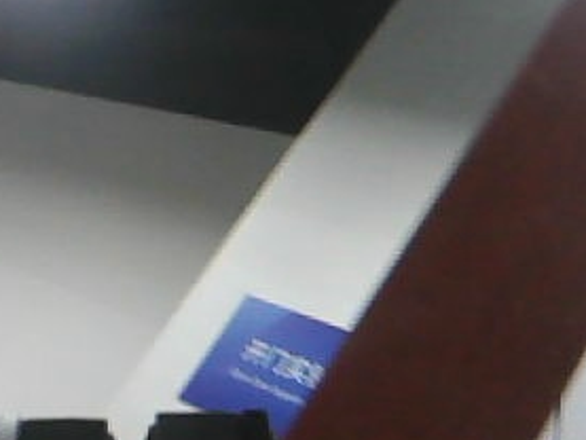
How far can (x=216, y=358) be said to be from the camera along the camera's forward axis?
2.181 m

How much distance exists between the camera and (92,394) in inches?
133.26

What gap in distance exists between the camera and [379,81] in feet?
8.956

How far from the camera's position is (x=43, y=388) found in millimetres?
3466

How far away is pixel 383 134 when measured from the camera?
2.590 m
